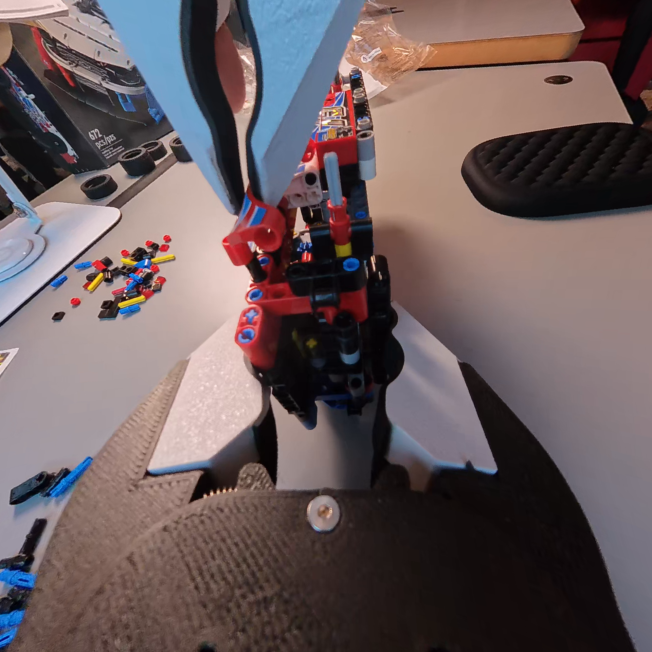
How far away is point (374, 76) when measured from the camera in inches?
17.59

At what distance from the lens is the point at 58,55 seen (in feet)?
1.168

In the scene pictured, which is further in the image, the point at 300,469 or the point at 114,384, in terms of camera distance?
the point at 114,384

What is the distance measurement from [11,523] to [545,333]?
1.158 ft

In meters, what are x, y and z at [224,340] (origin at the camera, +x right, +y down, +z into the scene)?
(-0.037, 0.005, 0.101)

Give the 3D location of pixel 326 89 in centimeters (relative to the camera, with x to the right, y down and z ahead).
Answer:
(0.0, -5.7, 6.6)

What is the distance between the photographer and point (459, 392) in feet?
0.263

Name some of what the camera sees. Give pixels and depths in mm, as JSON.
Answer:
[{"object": "lego model", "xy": [317, 300], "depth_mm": 77}, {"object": "tabletop", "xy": [494, 282], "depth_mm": 216}]

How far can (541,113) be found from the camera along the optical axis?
0.359 m

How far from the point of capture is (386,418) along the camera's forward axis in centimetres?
7.2

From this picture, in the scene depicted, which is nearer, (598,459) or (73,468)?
(598,459)

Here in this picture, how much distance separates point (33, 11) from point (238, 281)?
1.127 feet

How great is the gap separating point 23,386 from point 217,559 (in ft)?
0.917

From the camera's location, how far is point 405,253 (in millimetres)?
248

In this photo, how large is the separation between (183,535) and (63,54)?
594mm

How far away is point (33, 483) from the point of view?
0.540ft

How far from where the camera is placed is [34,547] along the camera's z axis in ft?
0.499

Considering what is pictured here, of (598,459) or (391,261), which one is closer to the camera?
(598,459)
